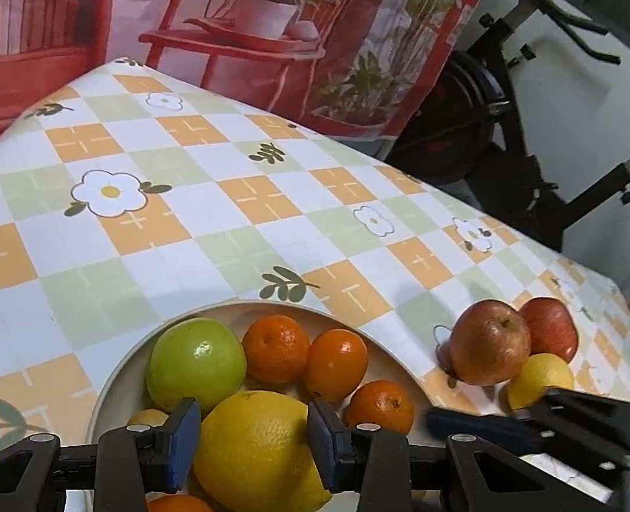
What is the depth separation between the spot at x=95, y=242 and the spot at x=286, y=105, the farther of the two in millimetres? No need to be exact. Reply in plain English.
The extra depth of the spot at x=286, y=105 over the spot at x=95, y=242 is 760 millimetres.
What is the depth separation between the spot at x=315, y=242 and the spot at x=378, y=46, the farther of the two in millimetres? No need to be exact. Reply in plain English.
The extra depth of the spot at x=378, y=46 over the spot at x=315, y=242 is 703 millimetres.
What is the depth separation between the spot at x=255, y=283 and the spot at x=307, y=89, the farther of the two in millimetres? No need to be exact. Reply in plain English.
The extra depth of the spot at x=307, y=89 over the spot at x=255, y=283 is 724 millimetres.
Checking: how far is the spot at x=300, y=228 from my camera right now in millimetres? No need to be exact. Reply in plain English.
The z-distance from the camera to the spot at x=300, y=228 is 360 millimetres.
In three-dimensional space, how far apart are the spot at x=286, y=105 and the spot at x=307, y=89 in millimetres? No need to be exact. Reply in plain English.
The spot at x=307, y=89 lies at a distance from the spot at x=286, y=105 of about 65 millimetres.
